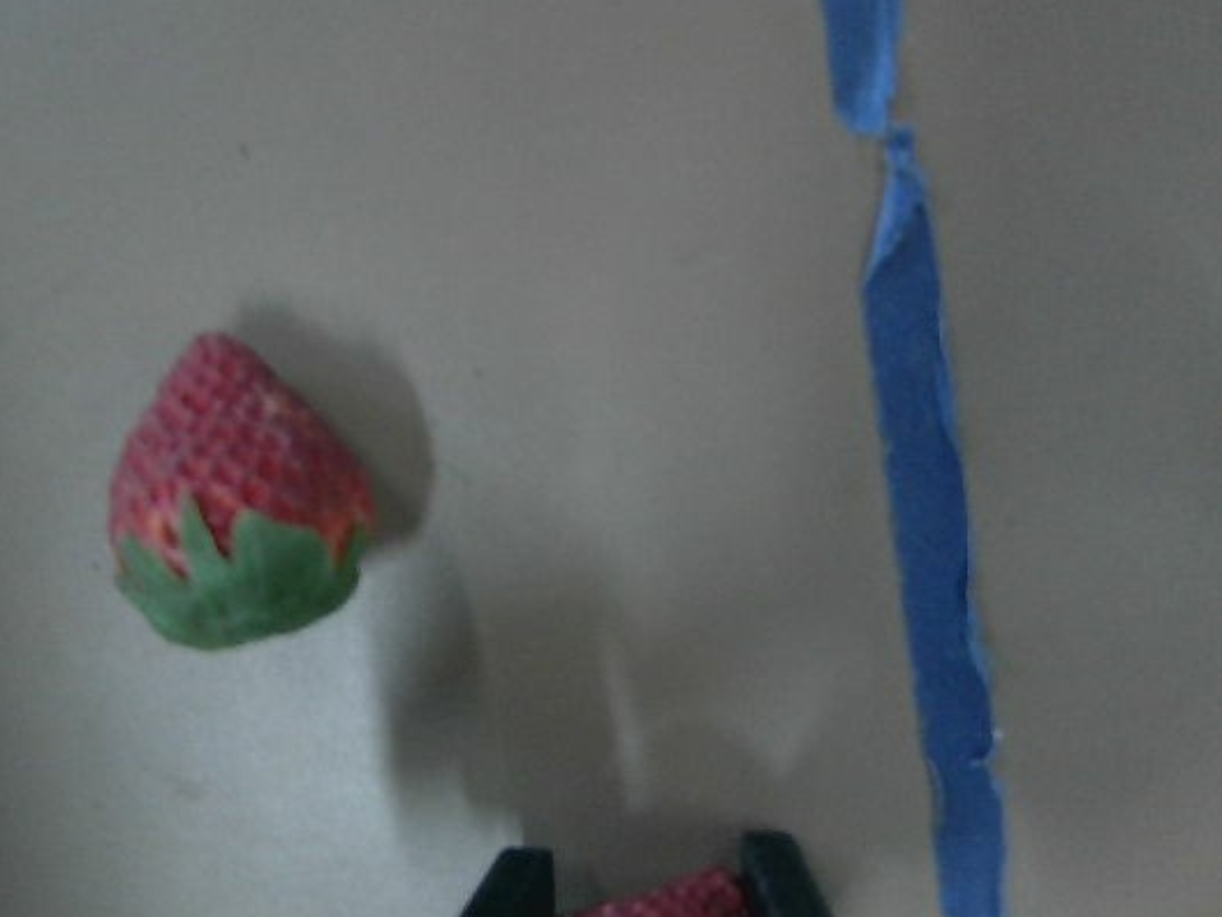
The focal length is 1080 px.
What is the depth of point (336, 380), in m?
0.143
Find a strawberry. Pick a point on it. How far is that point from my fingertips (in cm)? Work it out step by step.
Where the fingertips would meet: pixel (636, 902), depth: about 16.0 cm
Strawberry: pixel (239, 501), depth: about 12.1 cm
Ahead = object depth - fingertip depth = 12.1 - 16.0 = -3.9 cm
Right of the fingertips: about -4.8 cm
Down from the fingertips: about -5.9 cm
Total distance = sqrt(ahead^2 + right^2 + down^2) = sqrt((-3.9)^2 + (-4.8)^2 + (-5.9)^2) = 8.5 cm
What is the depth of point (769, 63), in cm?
13.1
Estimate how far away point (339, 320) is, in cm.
14.1
